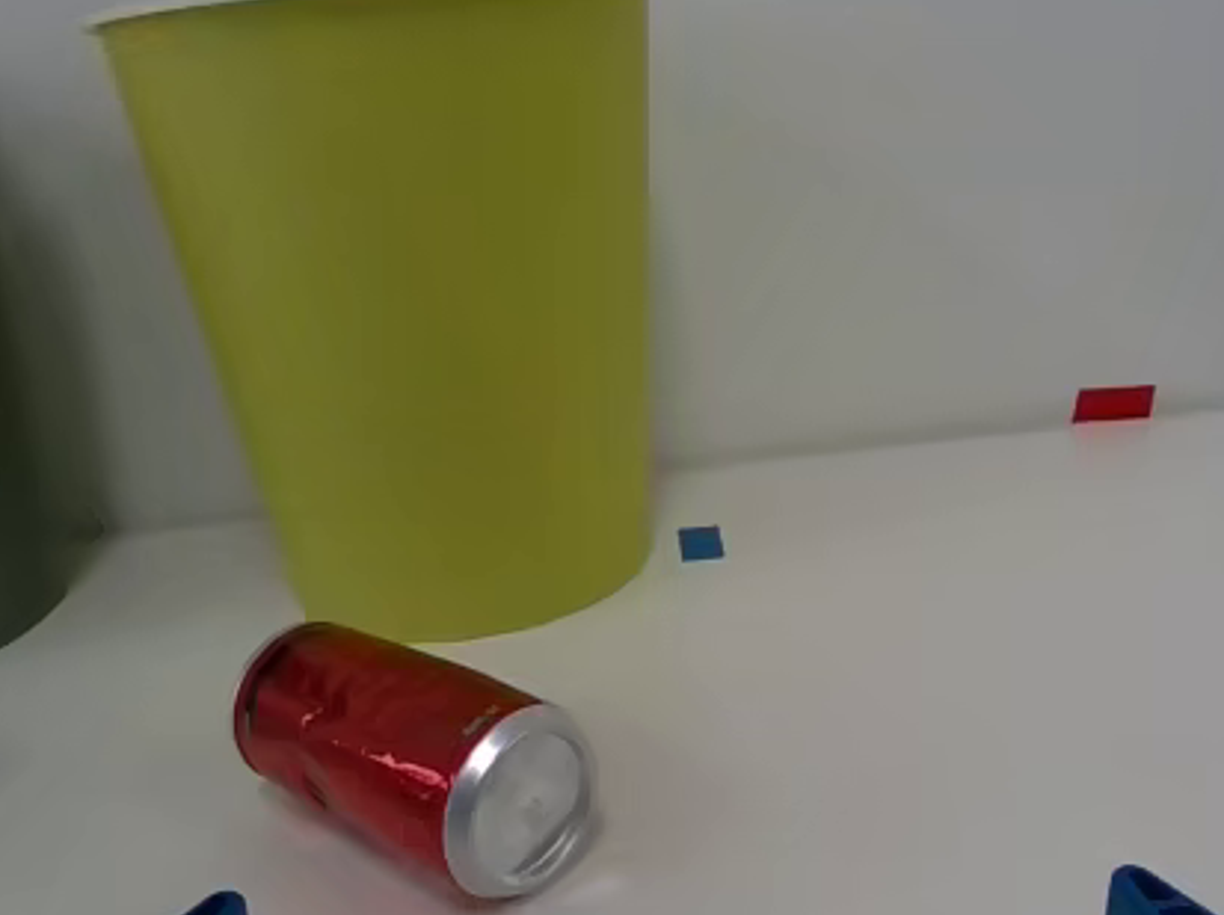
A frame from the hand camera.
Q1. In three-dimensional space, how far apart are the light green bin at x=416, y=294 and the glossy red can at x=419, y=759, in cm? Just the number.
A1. 17.2

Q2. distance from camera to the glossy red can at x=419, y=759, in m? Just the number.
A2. 0.292

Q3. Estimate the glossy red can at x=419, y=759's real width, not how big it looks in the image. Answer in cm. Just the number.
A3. 5.5

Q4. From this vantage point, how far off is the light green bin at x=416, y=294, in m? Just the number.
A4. 0.389

